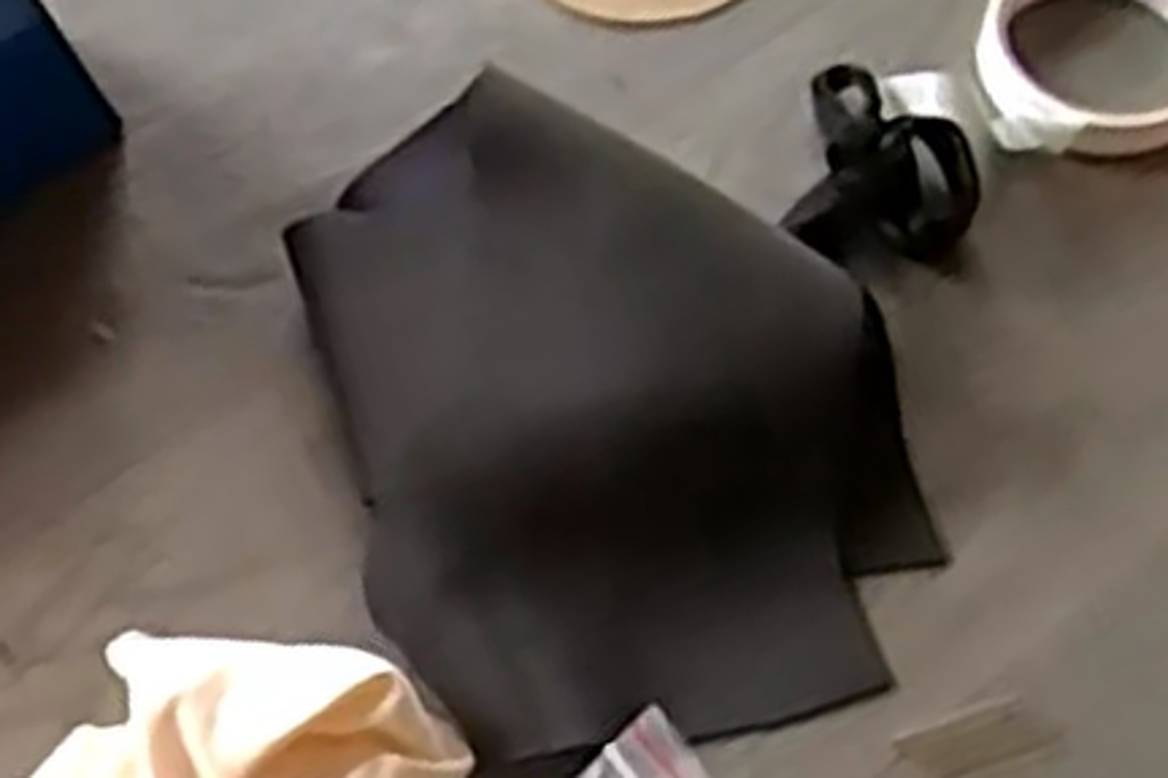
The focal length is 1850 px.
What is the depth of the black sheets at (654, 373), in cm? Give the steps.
Edges: (543, 91), (689, 738)
Real size ≈ 21.4 cm
Size in pixels = √((689 − 543)² + (738 − 91)²) = 663 px
Distance from the camera = focal length × real size / size in pixels = 1850 × 21.4 / 663 = 59.7 cm
